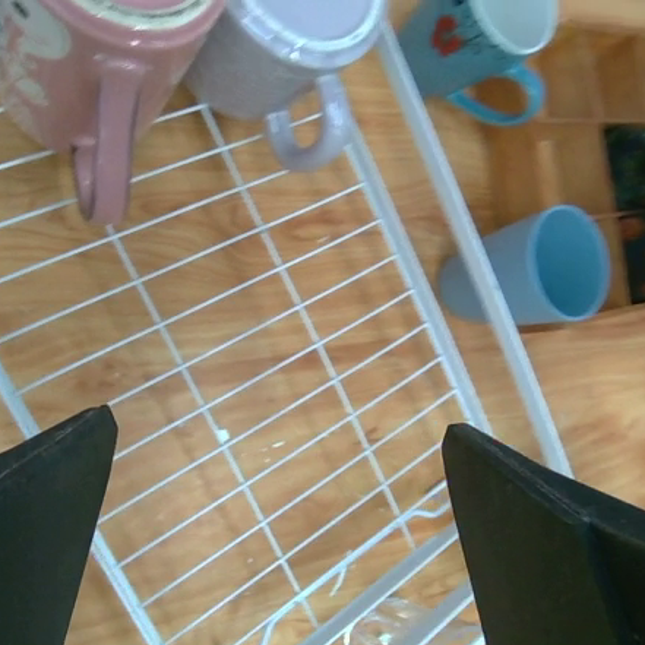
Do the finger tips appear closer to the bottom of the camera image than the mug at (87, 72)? Yes.
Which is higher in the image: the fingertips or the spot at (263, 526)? In the image, the fingertips appear higher than the spot at (263, 526).
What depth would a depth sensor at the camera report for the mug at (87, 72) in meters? I'd say 0.216 m.
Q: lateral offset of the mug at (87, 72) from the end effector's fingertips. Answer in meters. Estimate: 0.076 m to the left.
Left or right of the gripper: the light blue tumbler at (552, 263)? My answer: right.
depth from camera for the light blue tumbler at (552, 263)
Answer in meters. It's roughly 0.424 m from the lens.
